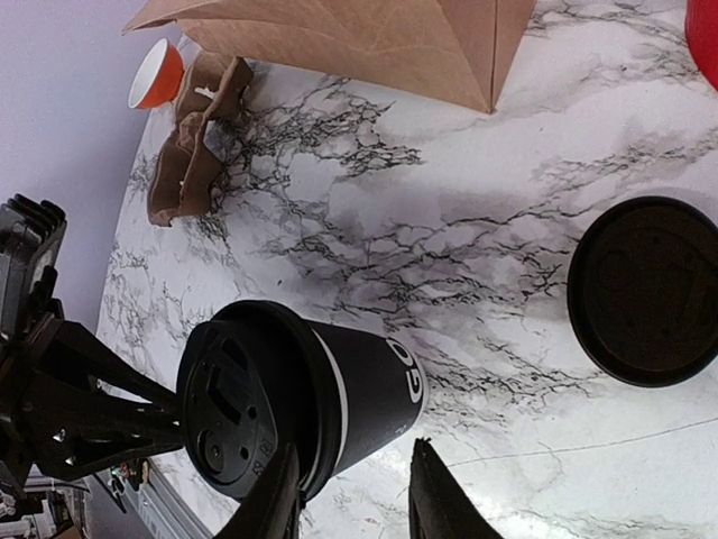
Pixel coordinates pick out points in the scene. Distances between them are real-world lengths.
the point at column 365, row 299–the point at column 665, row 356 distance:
7 in.
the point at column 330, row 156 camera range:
12 in.
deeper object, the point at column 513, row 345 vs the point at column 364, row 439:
The point at column 513, row 345.
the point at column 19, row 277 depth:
4 in.
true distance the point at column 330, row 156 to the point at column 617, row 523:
12 in.
